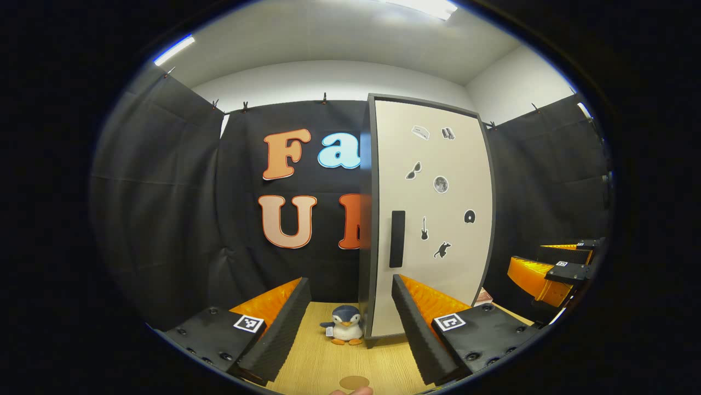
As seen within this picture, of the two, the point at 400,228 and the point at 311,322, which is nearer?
the point at 400,228

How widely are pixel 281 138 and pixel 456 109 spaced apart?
88.9 centimetres

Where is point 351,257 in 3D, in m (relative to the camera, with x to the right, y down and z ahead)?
(-0.014, 0.329, 0.863)

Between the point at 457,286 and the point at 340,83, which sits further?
the point at 340,83

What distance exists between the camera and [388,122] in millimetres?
404

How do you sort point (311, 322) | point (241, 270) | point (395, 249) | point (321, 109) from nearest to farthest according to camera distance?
point (395, 249)
point (311, 322)
point (241, 270)
point (321, 109)

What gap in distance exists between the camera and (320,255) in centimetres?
86.0

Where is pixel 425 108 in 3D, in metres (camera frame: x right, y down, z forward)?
(0.200, -0.290, 0.400)

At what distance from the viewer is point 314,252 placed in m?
0.862

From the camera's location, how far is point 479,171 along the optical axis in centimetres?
40.1

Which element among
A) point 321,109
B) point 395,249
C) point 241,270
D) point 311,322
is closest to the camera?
point 395,249

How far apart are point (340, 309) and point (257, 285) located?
0.645 metres

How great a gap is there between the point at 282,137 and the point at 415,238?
91.6 cm

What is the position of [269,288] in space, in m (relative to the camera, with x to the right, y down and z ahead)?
(-0.516, 0.607, 0.859)

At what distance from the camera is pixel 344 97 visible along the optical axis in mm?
1022

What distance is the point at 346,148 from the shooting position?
932mm

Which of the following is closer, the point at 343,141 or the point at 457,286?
the point at 457,286

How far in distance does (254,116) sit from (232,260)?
1016 mm

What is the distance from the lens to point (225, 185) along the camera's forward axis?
79.8cm

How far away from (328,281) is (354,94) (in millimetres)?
1361

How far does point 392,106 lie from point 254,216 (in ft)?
2.913

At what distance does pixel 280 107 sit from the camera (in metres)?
0.923

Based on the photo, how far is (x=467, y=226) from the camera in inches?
15.65
